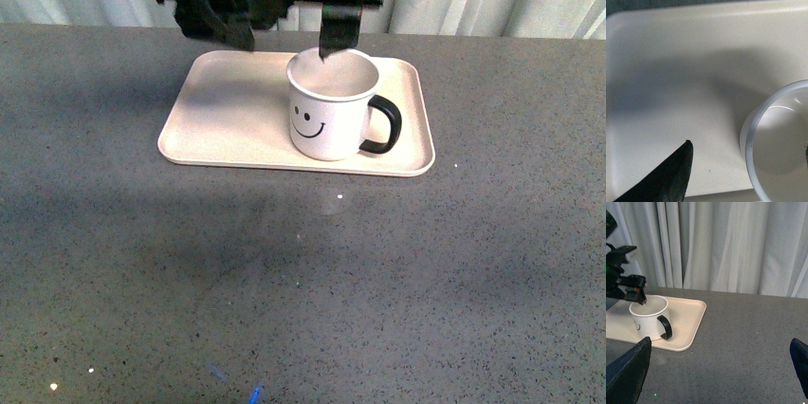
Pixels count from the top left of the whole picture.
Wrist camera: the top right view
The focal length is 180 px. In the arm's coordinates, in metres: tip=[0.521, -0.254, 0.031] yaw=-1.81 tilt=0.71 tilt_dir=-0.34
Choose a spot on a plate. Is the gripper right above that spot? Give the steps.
Plate: at (678, 66)
Going straight down, the gripper lands at: (747, 147)
Offset right in the image ≈ -0.059 m
Offset up in the image ≈ 0.081 m
Image right, in the arm's axes = (cos(yaw), sin(yaw)) = (cos(-1.81), sin(-1.81)) = (-0.237, -0.972)
Image up, in the arm's axes = (-sin(yaw), cos(yaw)) = (0.972, -0.237)
Move = offset right × image right + offset up × image up = -0.059 × (-0.237, -0.972) + 0.081 × (0.972, -0.237) = (0.093, 0.038) m
Goal = tip + move = (0.521, -0.254) + (0.093, 0.038) = (0.614, -0.216) m
Distance to move = √(0.093² + 0.038²) = 0.100 m
Lined up (within 0.02 m)? 0.100 ≥ 0.02, so no
